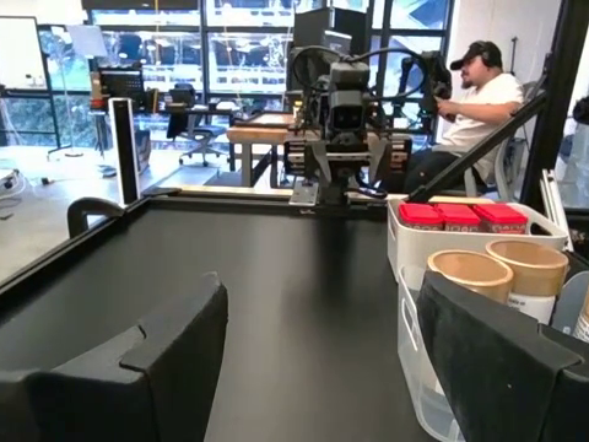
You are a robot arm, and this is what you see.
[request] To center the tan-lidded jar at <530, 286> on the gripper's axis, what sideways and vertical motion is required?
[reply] 17.3 centimetres to the right and 8.8 centimetres down
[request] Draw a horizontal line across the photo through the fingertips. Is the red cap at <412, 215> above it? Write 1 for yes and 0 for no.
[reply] 1
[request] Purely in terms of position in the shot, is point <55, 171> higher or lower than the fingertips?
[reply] higher
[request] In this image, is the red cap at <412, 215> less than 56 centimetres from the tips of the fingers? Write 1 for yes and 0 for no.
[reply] 1
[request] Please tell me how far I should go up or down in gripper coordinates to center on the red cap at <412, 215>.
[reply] 10.3 centimetres down
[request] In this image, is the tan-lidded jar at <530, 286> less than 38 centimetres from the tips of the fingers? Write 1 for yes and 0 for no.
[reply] 1
